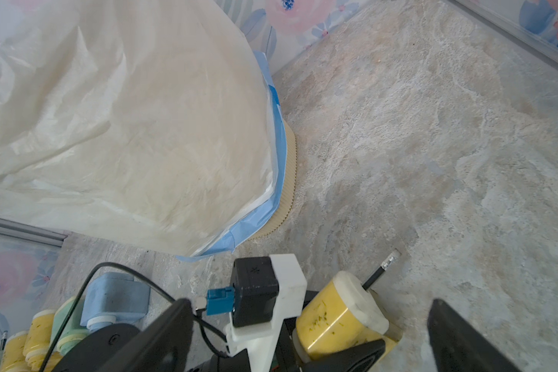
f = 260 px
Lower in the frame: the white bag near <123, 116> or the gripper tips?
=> The gripper tips
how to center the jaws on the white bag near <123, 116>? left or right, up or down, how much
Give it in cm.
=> Left by 13.8 centimeters; up by 3.6 centimeters
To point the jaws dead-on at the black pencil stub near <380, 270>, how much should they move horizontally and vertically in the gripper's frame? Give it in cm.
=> Right by 6.7 centimeters; down by 12.2 centimeters
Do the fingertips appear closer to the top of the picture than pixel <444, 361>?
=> Yes
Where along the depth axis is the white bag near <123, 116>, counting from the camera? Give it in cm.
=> 18.3 centimeters
